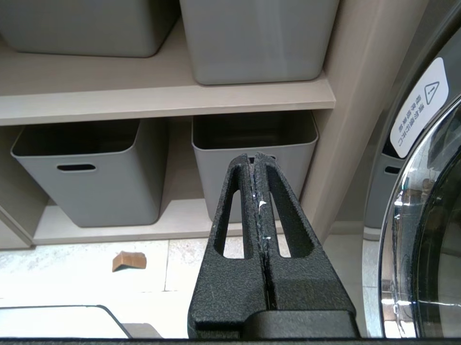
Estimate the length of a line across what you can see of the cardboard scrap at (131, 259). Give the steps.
Real size ≈ 8.6 cm
Opposite edges: (112, 262), (146, 258)
Size in the image = √((146 - 112)² + (262 - 258)²) = 34 px
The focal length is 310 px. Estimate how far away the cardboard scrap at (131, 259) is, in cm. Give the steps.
Distance from the camera = focal length · real size / size in the image = 310 · 8.6 / 34 = 78.4 cm
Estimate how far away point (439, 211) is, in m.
0.287
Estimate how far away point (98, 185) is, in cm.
69.1
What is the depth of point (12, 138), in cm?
74.0
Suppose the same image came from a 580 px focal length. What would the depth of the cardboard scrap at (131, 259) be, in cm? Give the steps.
Distance from the camera = focal length · real size / size in the image = 580 · 8.6 / 34 = 146.7 cm
